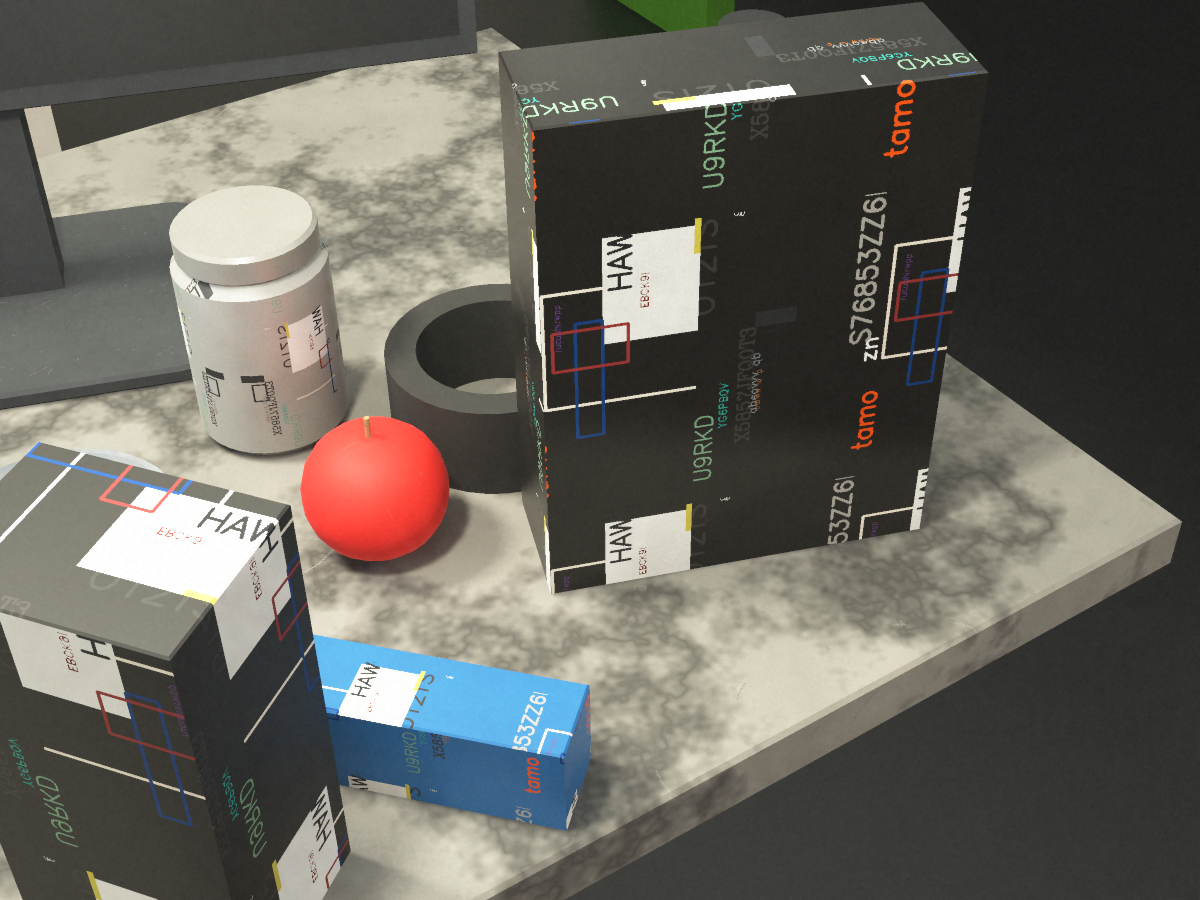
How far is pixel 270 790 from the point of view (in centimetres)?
53.9

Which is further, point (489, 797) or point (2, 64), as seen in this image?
point (2, 64)

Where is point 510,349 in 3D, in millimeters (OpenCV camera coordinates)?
(-45, -51, 834)

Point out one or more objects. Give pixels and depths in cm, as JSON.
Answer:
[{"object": "jar", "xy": [259, 318], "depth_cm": 74.3}]

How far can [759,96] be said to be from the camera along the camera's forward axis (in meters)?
0.59

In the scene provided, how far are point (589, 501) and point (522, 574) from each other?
6.0 centimetres

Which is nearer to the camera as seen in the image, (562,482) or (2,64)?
(562,482)

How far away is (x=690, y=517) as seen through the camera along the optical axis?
71.4 cm

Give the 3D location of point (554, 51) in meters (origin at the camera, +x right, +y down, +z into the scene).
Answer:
(-0.017, -0.151, 0.624)

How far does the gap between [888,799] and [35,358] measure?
111.7 cm

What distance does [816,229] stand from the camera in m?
0.63

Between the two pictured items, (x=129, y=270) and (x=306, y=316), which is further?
(x=129, y=270)

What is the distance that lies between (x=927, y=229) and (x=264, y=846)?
34.0 cm

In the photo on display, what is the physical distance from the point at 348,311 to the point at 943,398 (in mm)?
320

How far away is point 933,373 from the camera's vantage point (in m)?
0.69

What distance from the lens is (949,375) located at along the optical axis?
844mm

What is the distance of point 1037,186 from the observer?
2.65m

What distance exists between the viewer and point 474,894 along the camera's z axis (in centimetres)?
60.4
